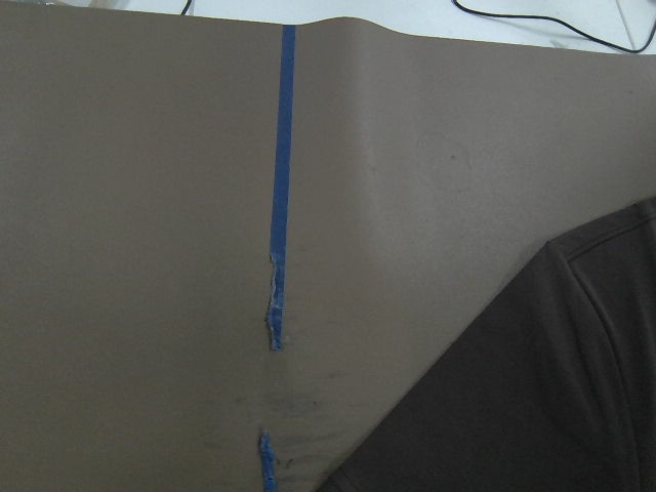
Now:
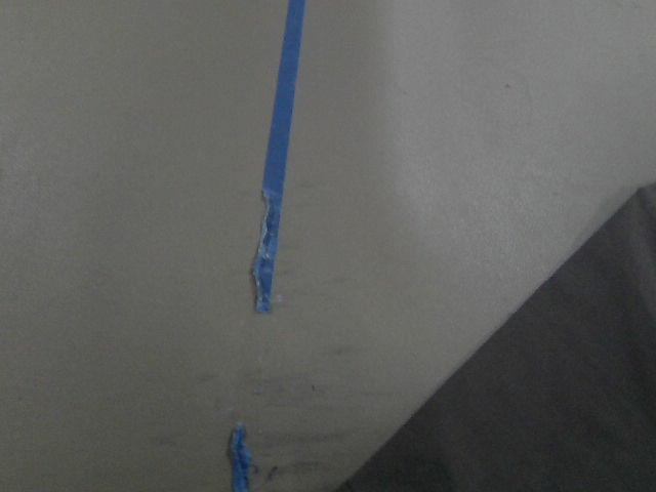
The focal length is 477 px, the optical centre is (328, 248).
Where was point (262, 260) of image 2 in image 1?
[274, 310]
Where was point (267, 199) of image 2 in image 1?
[274, 261]
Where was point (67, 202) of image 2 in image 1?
[123, 271]
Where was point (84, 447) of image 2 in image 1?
[160, 453]
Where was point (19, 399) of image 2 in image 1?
[110, 422]
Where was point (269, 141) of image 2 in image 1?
[271, 214]
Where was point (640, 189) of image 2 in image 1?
[547, 242]
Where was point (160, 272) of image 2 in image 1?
[199, 323]
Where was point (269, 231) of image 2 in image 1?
[277, 287]
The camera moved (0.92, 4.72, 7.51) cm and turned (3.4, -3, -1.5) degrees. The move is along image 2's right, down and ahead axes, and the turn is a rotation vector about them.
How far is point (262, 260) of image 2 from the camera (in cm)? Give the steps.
In image 1: (274, 310)
Lens distortion: small
With the camera's turn undone = (274, 310) rotated by (-3.4, 3, 1.5) degrees = (297, 338)
Shift in y = 338 - 260 = 78 px
Pixels from centre = 338 - 248 = 90 px
Depth = (focal length * move down - pixels from centre * move ahead) / shift = (477 * 4.72 - 90 * 7.51) / 78 = (2251.44 - 675.9) / 78 = 1575.54 / 78 = 20.2 cm
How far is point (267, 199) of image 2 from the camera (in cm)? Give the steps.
In image 1: (274, 261)
Lens distortion: small
With the camera's turn undone = (274, 261) rotated by (-3.4, 3, 1.5) degrees = (298, 288)
Shift in y = 288 - 199 = 89 px
Pixels from centre = 288 - 248 = 40 px
Depth = (focal length * move down - pixels from centre * move ahead) / shift = (477 * 4.72 - 40 * 7.51) / 89 = (2251.44 - 300.4) / 89 = 1951.04 / 89 = 21.9 cm
